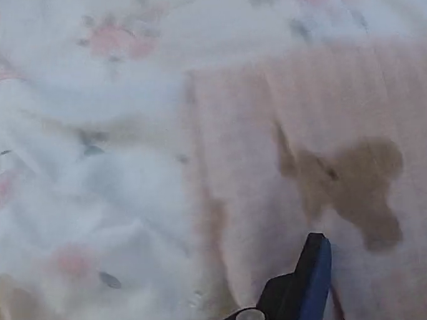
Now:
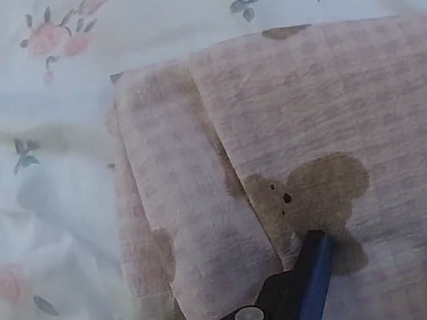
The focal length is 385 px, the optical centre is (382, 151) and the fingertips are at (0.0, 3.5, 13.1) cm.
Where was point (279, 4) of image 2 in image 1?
[331, 24]
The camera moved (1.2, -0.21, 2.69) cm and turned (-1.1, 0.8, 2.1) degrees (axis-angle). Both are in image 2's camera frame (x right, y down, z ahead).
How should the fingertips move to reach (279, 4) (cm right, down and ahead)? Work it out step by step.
Match in image 1: (331, 24)
Lens distortion: too large to triangulate
Depth ≈ 13.7 cm
Right of the camera ≈ -4.0 cm
Down from the camera ≈ -5.7 cm
Offset = (right, down, depth) − fingertips = (-4.0, -5.7, 13.7) − (0.0, 3.5, 13.1) = (-4.0, -9.2, 0.6) cm
Between the fingers? no
